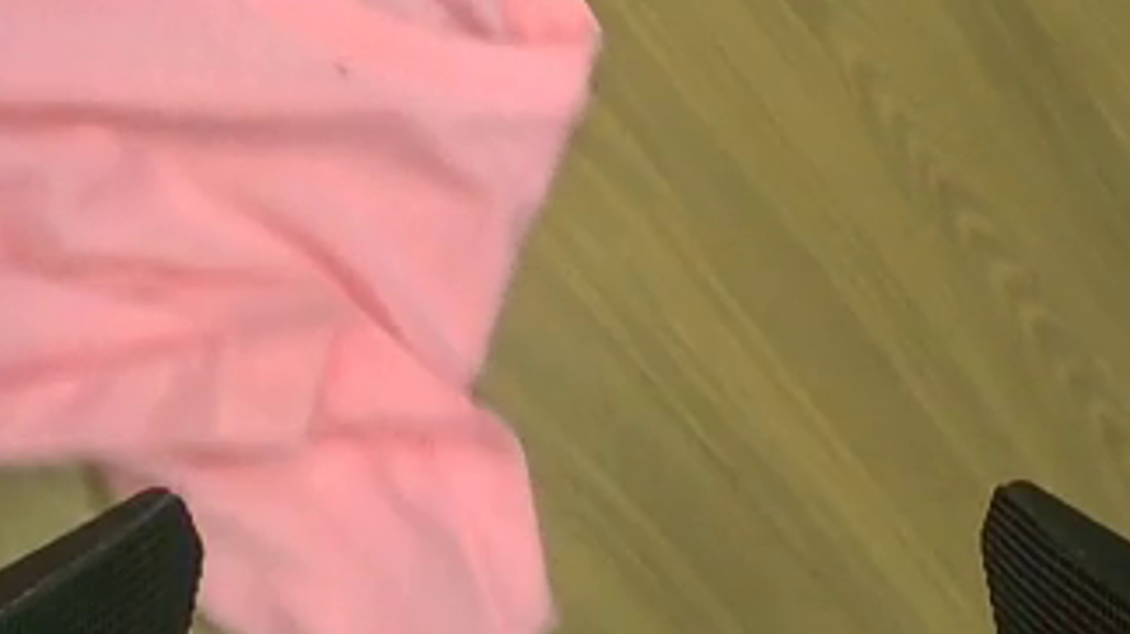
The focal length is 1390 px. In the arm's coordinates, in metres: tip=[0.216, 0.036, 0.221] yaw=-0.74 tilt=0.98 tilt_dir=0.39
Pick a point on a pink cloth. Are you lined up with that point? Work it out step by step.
Pink cloth: pixel (54, 43)
Spot straight below the gripper: (141, 407)
Error right in the image ≈ -0.019 m
Error up in the image ≈ 0.084 m
Image right, in the arm's axes = (cos(yaw), sin(yaw)) = (cos(-0.74), sin(-0.74)) = (0.738, -0.674)
Image up, in the arm's axes = (-sin(yaw), cos(yaw)) = (0.674, 0.738)
Move = error right × image right + error up × image up = -0.019 × (0.738, -0.674) + 0.084 × (0.674, 0.738) = (0.043, 0.075) m
Goal = tip + move = (0.216, 0.036) + (0.043, 0.075) = (0.259, 0.111) m
Distance to move = √(0.043² + 0.075²) = 0.086 m
Lined up (within 0.02 m)? 0.086 ≥ 0.02, so no
